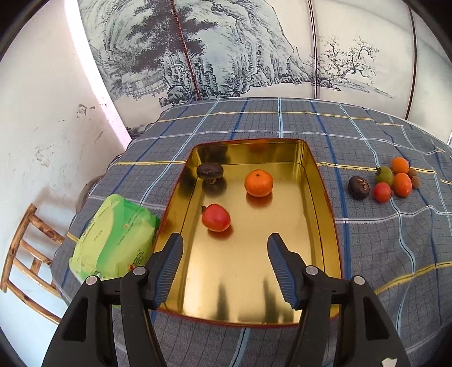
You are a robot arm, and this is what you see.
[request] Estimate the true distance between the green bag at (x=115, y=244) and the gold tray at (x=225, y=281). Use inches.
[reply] 5.1
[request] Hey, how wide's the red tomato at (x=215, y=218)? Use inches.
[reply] 1.3
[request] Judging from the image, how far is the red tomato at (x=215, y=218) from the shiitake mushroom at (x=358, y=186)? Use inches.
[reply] 8.1
